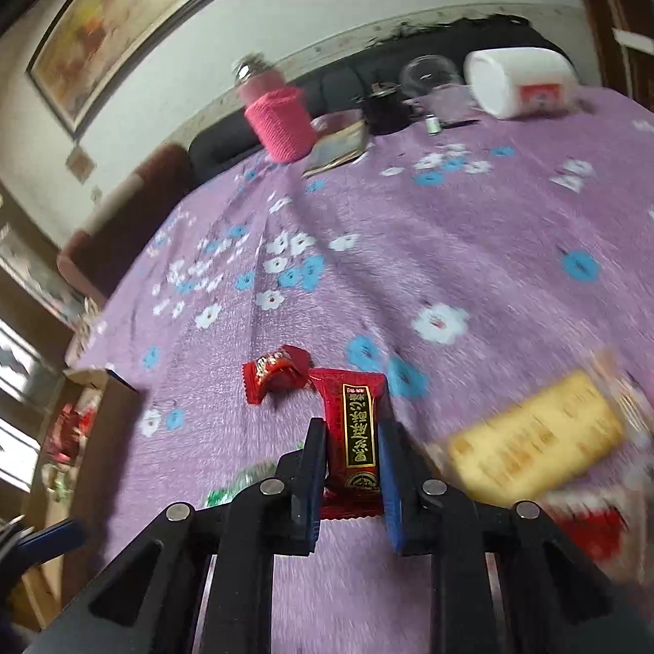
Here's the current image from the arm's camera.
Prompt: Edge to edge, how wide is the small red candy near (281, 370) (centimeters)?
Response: Around 2 centimeters.

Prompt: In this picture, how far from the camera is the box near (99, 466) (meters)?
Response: Around 0.18 meters.

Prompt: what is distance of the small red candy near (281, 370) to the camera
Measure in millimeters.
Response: Around 153 millimeters.

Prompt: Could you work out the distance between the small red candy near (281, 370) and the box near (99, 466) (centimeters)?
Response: Around 20 centimeters.

